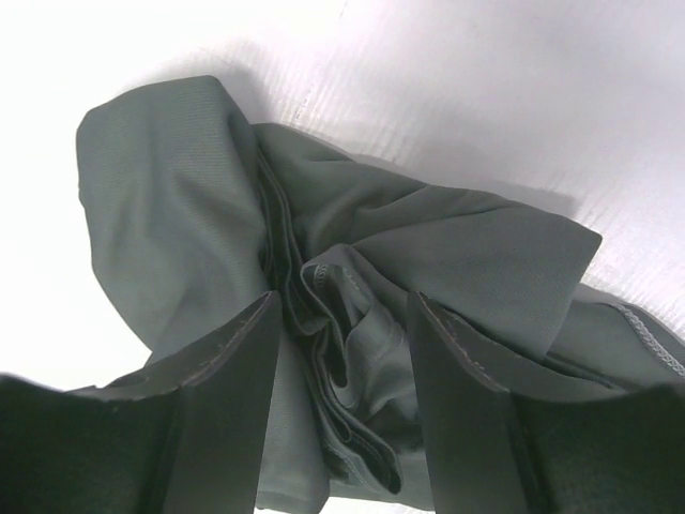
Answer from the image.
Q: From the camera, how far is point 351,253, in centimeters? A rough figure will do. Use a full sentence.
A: From the viewpoint of this photo, point 351,253 is 17 cm away.
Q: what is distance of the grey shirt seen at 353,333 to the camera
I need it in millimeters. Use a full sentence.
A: The z-distance from the camera to the grey shirt seen at 353,333 is 191 mm.
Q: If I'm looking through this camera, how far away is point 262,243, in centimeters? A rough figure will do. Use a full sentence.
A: Seen from the camera, point 262,243 lies at a depth of 18 cm.
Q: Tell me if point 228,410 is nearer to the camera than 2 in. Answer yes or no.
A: no
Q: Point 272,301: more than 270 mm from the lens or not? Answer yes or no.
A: no
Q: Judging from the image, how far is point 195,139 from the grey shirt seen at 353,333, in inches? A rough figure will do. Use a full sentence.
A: The grey shirt seen at 353,333 lies at a distance from point 195,139 of about 4 in.
